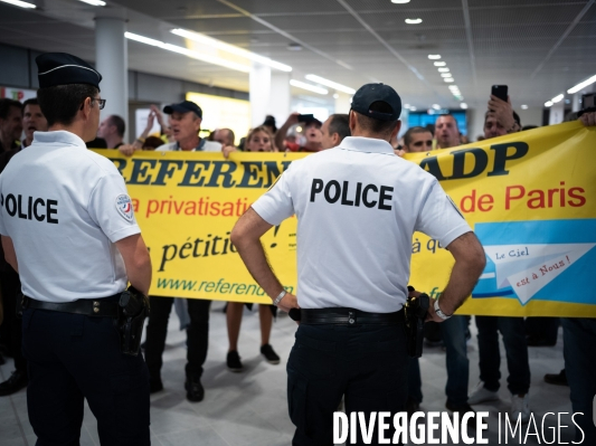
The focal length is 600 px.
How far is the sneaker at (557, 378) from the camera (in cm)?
459.4
